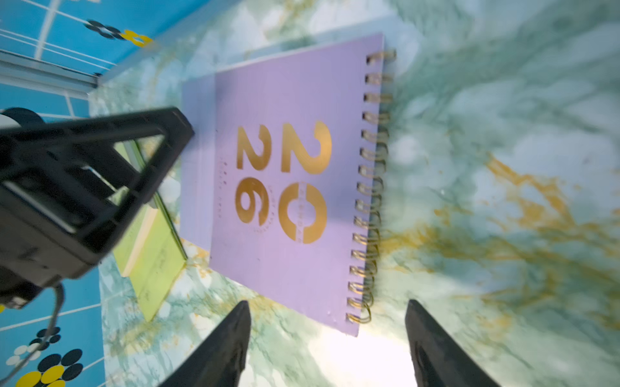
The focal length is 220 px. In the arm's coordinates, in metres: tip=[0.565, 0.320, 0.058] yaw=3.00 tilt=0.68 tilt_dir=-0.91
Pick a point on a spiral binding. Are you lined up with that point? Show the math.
Spiral binding: pixel (365, 270)
Where the gripper would land if lowered straight down: (356, 280)
Error right in the picture: about 0.004 m
Error up in the picture: about 0.006 m
Picture right, in the arm's axes = (cos(yaw), sin(yaw)) = (cos(3.00), sin(3.00)) = (-0.990, 0.141)
Picture up, in the arm's axes = (-sin(yaw), cos(yaw)) = (-0.141, -0.990)
Move = error right * picture right + error up * picture up = 0.004 * (-0.990, 0.141) + 0.006 * (-0.141, -0.990) = (-0.005, -0.005) m
New position = tip + move = (0.565, 0.320) + (-0.005, -0.005) = (0.560, 0.315) m
Length of the move = sqrt((-0.005)^2 + (-0.005)^2) = 0.007 m
Lined up (within 0.02 m)? 0.007 < 0.02, so yes
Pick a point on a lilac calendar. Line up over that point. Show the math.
Lilac calendar: pixel (278, 159)
Where the gripper would land if lowered straight down: (356, 280)
Error right in the picture: about -0.054 m
Error up in the picture: about 0.070 m
Picture right, in the arm's axes = (cos(yaw), sin(yaw)) = (cos(3.00), sin(3.00)) = (-0.990, 0.141)
Picture up, in the arm's axes = (-sin(yaw), cos(yaw)) = (-0.141, -0.990)
Move = error right * picture right + error up * picture up = -0.054 * (-0.990, 0.141) + 0.070 * (-0.141, -0.990) = (0.044, -0.077) m
New position = tip + move = (0.565, 0.320) + (0.044, -0.077) = (0.609, 0.243) m
Length of the move = sqrt(0.044^2 + (-0.077)^2) = 0.089 m
Already lined up (within 0.02 m)? 0.089 >= 0.02, so no
